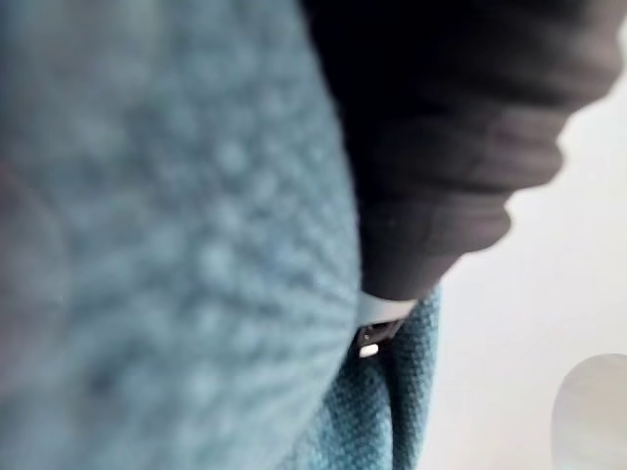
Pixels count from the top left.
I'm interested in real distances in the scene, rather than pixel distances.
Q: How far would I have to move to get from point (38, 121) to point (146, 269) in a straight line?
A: ~2.0 centimetres
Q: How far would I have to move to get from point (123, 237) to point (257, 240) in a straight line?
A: ~1.8 centimetres
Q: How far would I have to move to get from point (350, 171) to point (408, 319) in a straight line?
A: ~4.3 centimetres
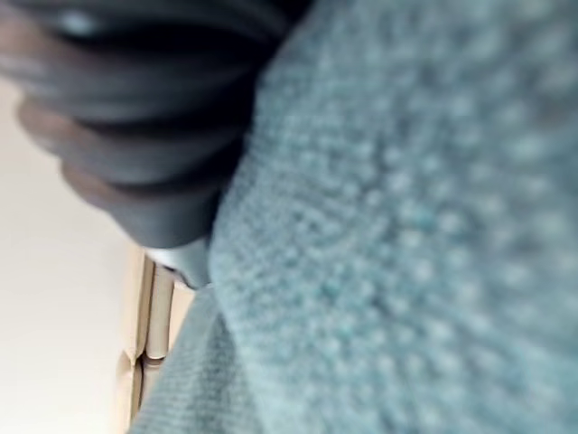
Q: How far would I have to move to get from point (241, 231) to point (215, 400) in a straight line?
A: ~4.3 centimetres
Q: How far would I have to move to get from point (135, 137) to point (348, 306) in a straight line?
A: ~5.5 centimetres
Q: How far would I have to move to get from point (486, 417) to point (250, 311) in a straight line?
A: ~5.3 centimetres
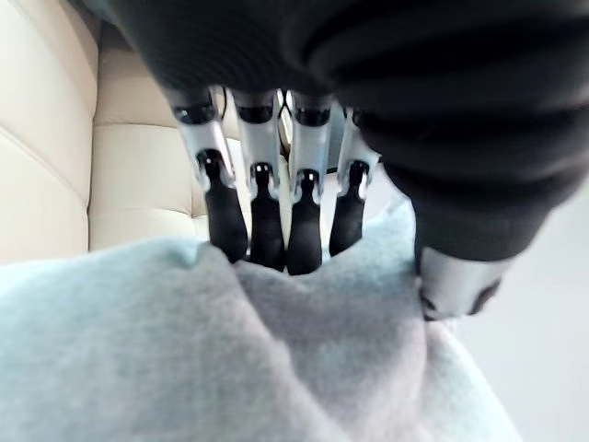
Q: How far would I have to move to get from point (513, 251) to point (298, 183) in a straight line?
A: ~7.3 centimetres
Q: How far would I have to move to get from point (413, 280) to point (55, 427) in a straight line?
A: ~10.5 centimetres
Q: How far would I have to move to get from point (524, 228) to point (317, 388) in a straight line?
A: ~6.5 centimetres
